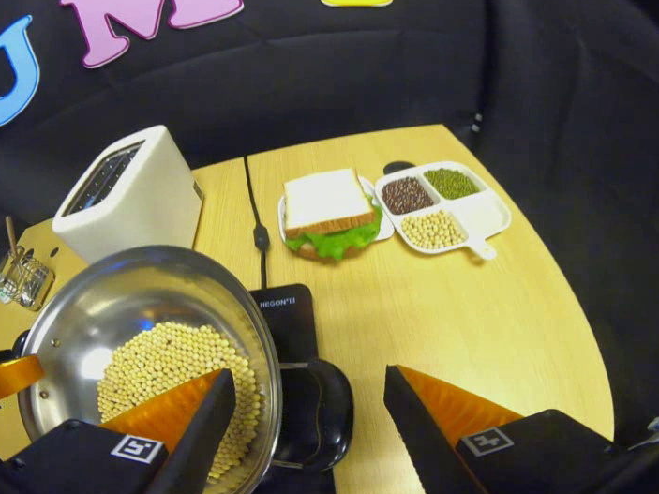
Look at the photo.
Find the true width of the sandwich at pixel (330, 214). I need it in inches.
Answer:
4.3
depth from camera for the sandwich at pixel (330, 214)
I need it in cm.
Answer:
33.2
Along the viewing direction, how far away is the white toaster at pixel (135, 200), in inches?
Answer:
11.5
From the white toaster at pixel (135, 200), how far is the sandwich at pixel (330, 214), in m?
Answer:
0.216
